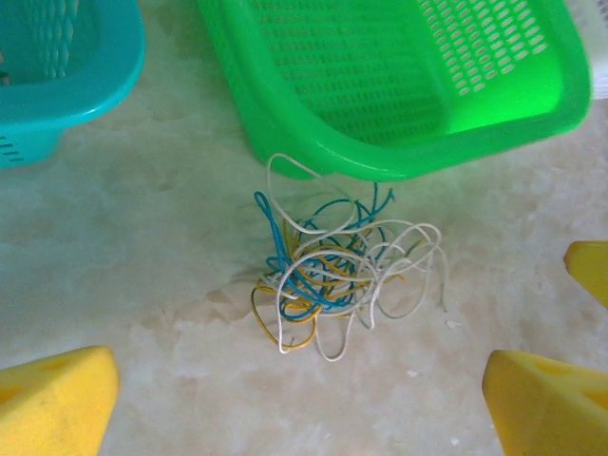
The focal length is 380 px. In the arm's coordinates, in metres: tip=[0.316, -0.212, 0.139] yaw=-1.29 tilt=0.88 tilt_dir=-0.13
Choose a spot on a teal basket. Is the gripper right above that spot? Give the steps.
Teal basket: pixel (70, 52)
Where the gripper would land: (198, 362)
Offset right in the picture: about -0.075 m
Offset up in the picture: about 0.114 m
Picture right, in the arm's axes = (cos(yaw), sin(yaw)) = (cos(-1.29), sin(-1.29)) = (0.277, -0.961)
Picture up, in the arm's axes = (-sin(yaw), cos(yaw)) = (0.961, 0.277)
Move = offset right * picture right + offset up * picture up = -0.075 * (0.277, -0.961) + 0.114 * (0.961, 0.277) = (0.089, 0.104) m
Target = tip + move = (0.316, -0.212) + (0.089, 0.104) = (0.405, -0.108) m
Length of the move = sqrt(0.089^2 + 0.104^2) = 0.137 m
Lined up (within 0.02 m)? 0.137 >= 0.02, so no
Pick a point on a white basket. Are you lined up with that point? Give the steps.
White basket: pixel (590, 24)
Where the gripper would land: (198, 362)
Offset right in the picture: about 0.242 m
Offset up in the picture: about 0.237 m
Picture right, in the arm's axes = (cos(yaw), sin(yaw)) = (cos(-1.29), sin(-1.29)) = (0.277, -0.961)
Picture up, in the arm's axes = (-sin(yaw), cos(yaw)) = (0.961, 0.277)
Move = offset right * picture right + offset up * picture up = 0.242 * (0.277, -0.961) + 0.237 * (0.961, 0.277) = (0.295, -0.167) m
Target = tip + move = (0.316, -0.212) + (0.295, -0.167) = (0.611, -0.379) m
Length of the move = sqrt(0.295^2 + (-0.167)^2) = 0.339 m
Lined up (within 0.02 m)? 0.339 >= 0.02, so no
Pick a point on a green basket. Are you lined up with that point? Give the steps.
Green basket: pixel (383, 89)
Where the gripper would land: (198, 362)
Offset right in the picture: about 0.126 m
Offset up in the picture: about 0.209 m
Picture right, in the arm's axes = (cos(yaw), sin(yaw)) = (cos(-1.29), sin(-1.29)) = (0.277, -0.961)
Picture up, in the arm's axes = (-sin(yaw), cos(yaw)) = (0.961, 0.277)
Move = offset right * picture right + offset up * picture up = 0.126 * (0.277, -0.961) + 0.209 * (0.961, 0.277) = (0.236, -0.063) m
Target = tip + move = (0.316, -0.212) + (0.236, -0.063) = (0.552, -0.275) m
Length of the move = sqrt(0.236^2 + (-0.063)^2) = 0.244 m
Lined up (within 0.02 m)? 0.244 >= 0.02, so no
